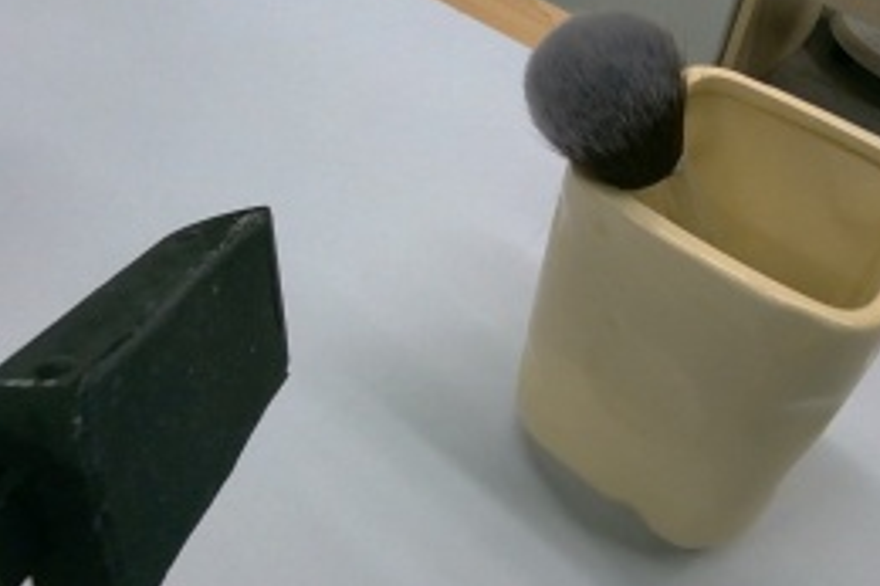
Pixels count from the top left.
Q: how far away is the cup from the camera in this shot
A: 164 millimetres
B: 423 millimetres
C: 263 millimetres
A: A
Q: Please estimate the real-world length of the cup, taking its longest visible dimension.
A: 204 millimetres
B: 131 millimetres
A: B
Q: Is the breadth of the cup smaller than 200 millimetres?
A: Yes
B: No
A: A
